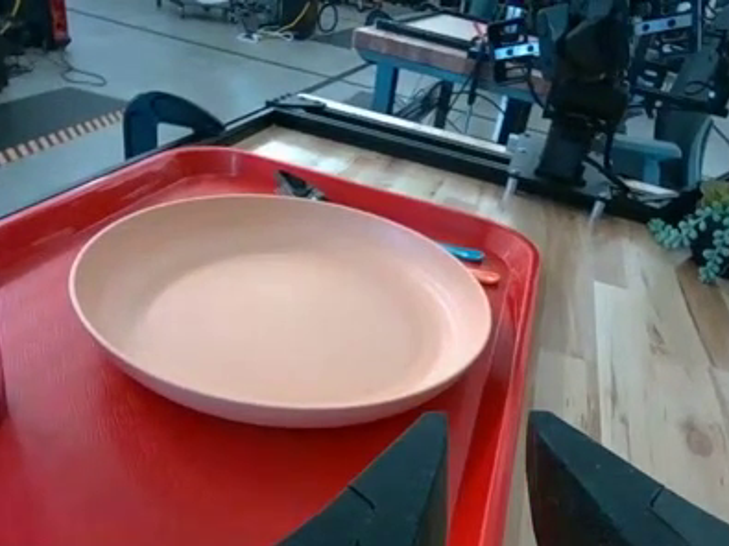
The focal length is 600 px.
the tray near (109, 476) lateral side vs the fingertips - Left
hand-cam up/down offset from the gripper's centerline to the tray - Down 9.7 cm
